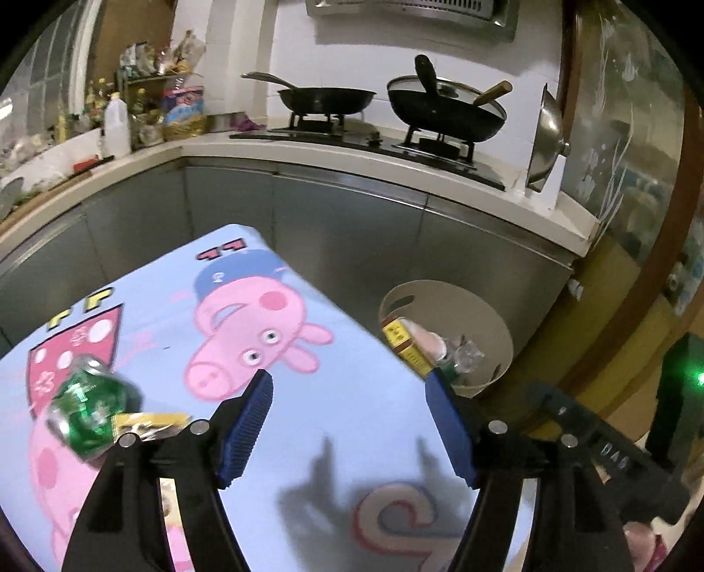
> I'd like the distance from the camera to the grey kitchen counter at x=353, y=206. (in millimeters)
575 mm
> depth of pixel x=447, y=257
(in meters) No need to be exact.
0.55 m
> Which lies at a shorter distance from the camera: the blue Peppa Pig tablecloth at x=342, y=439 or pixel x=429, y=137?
the blue Peppa Pig tablecloth at x=342, y=439
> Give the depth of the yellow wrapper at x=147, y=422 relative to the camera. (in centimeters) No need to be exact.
16 cm
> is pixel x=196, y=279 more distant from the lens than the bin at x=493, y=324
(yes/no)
no
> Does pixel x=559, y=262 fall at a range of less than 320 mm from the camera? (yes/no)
no
